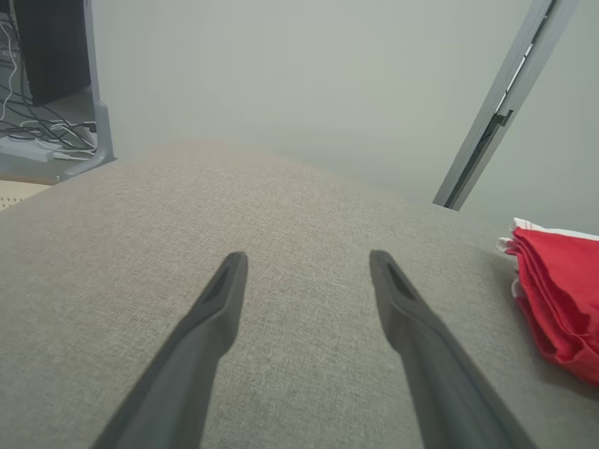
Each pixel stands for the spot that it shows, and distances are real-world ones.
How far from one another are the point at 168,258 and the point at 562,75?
75.6 cm

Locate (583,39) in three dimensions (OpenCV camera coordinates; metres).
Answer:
(0.522, -0.342, 0.527)

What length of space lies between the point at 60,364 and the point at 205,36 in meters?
0.754

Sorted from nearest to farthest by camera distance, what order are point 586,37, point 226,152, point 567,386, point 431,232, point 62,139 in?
point 567,386
point 431,232
point 226,152
point 586,37
point 62,139

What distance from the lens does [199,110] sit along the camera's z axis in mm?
809

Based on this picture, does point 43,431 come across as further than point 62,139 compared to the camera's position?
No

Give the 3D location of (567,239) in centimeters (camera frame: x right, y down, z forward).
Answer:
(25.8, 1.4, 27.7)

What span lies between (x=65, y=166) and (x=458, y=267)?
1.244m

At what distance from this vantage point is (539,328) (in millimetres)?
231

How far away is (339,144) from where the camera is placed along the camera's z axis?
2.439 feet

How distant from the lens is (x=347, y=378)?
0.604ft

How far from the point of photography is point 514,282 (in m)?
0.275

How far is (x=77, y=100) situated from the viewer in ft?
4.941

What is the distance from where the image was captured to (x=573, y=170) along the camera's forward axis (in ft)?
2.045

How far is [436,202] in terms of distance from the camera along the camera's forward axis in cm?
74.3

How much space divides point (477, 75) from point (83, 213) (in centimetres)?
69.5

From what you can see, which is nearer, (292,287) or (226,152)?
(292,287)

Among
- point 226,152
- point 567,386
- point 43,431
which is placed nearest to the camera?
point 43,431

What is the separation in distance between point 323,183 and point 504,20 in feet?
1.597

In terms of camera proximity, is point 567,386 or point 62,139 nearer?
point 567,386

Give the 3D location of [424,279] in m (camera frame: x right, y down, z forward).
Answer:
(0.113, 0.050, 0.271)

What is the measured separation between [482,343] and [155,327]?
23.3 centimetres

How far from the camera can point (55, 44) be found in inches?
52.51
